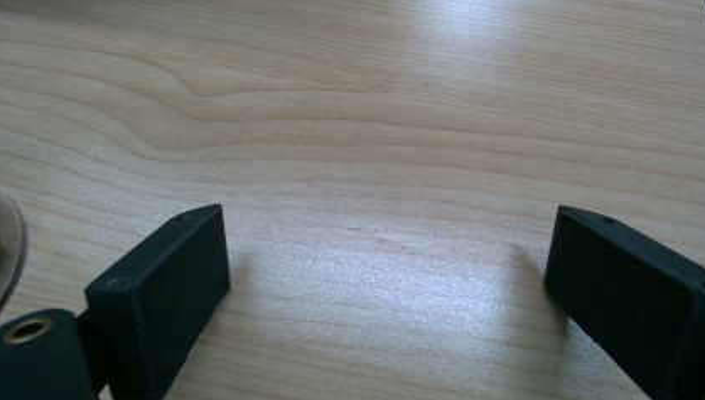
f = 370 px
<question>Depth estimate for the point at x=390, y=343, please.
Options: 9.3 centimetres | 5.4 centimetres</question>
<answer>9.3 centimetres</answer>
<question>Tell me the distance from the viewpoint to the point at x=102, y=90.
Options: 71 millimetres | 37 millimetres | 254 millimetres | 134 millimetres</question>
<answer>134 millimetres</answer>
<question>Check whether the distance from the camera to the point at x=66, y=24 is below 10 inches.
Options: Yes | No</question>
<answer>Yes</answer>
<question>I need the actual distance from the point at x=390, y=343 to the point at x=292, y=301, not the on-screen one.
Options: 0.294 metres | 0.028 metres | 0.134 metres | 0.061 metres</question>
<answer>0.028 metres</answer>
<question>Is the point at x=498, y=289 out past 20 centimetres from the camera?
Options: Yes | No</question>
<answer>No</answer>
